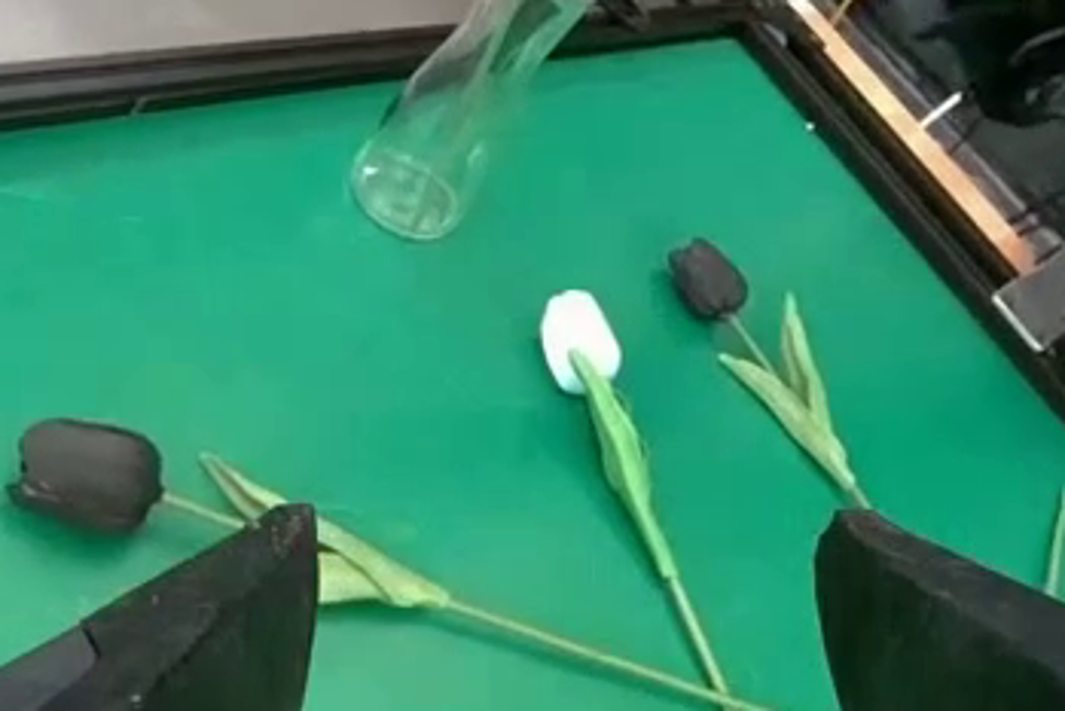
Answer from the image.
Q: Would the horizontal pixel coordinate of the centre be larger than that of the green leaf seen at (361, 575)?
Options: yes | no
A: yes
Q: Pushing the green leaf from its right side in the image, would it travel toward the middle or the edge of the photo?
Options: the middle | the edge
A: the edge
